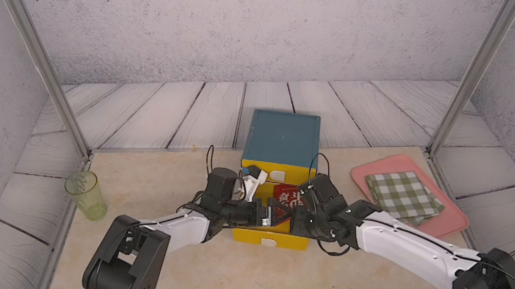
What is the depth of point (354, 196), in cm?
111.8
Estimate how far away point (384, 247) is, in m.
0.582
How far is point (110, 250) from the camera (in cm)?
55.1
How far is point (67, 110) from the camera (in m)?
1.122
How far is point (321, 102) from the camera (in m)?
1.139
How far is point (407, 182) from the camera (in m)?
1.122
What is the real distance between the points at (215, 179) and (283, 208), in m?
0.186
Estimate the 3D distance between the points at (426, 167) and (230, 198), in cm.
72.6
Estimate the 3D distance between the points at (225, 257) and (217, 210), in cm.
23.8
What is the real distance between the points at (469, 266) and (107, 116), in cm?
104.3
